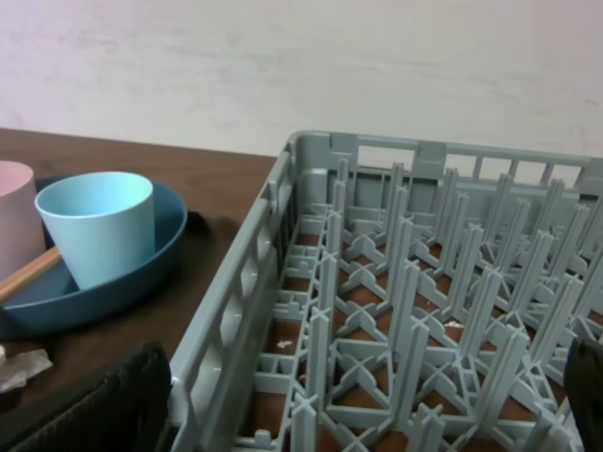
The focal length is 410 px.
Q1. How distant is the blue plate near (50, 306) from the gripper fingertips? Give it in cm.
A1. 25.9 cm

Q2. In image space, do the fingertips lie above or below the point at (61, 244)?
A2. below

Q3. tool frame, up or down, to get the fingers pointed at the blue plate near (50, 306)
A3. down

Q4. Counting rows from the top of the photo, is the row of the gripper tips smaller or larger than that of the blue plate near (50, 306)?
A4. larger

